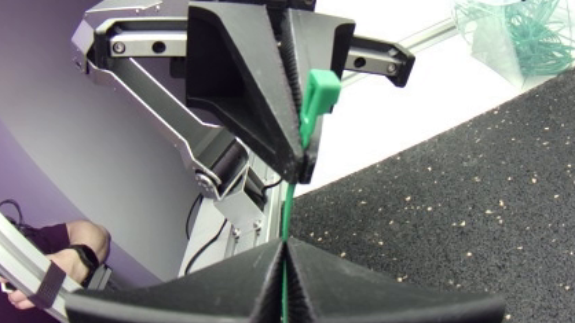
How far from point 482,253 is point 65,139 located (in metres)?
1.641

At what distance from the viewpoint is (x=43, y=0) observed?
1.230 m

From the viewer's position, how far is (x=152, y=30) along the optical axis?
0.428 ft

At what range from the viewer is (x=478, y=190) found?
311 mm

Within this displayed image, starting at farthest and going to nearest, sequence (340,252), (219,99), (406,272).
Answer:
(340,252) > (406,272) > (219,99)

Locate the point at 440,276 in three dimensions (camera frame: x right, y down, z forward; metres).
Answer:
(0.150, 0.113, 0.266)

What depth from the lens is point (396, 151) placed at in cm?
45.3

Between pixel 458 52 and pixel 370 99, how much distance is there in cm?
22.7

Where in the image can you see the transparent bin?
[522, 19]

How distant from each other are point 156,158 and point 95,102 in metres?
0.508

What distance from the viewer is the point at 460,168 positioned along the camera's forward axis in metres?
0.350

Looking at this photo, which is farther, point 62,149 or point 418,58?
point 62,149

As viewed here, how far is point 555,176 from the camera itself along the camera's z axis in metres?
0.251

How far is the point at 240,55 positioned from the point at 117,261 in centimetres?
161.3

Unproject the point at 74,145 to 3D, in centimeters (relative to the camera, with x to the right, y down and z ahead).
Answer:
(-106.1, -8.4, 130.2)

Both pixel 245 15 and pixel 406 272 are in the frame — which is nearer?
pixel 245 15

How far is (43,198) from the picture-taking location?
1091mm

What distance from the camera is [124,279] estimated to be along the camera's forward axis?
1412mm
